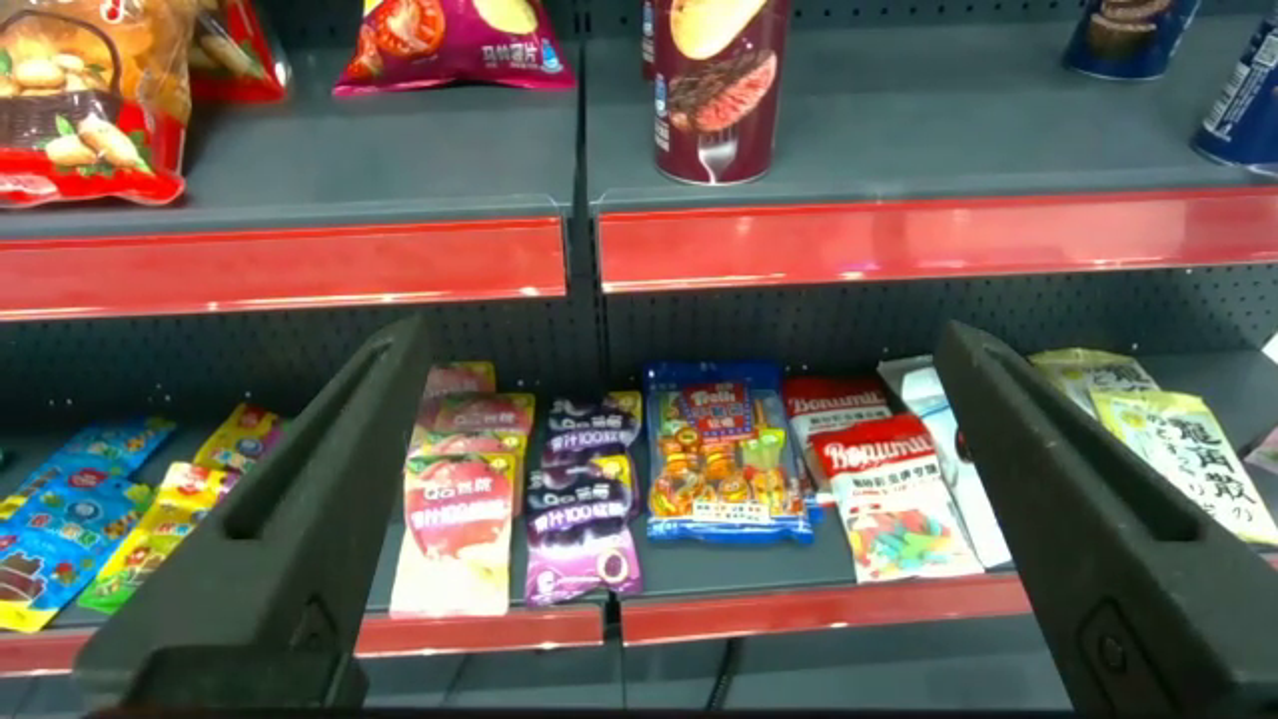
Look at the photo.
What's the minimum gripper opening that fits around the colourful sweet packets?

6.1 inches

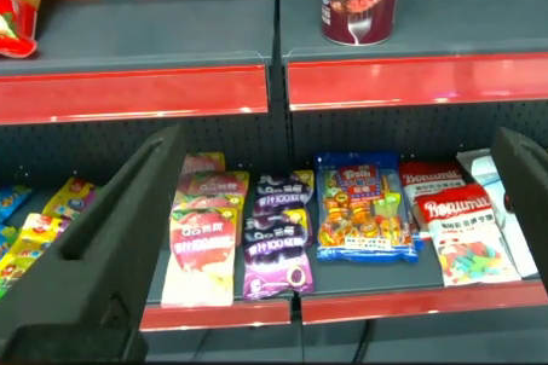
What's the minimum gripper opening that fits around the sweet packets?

6.1 inches

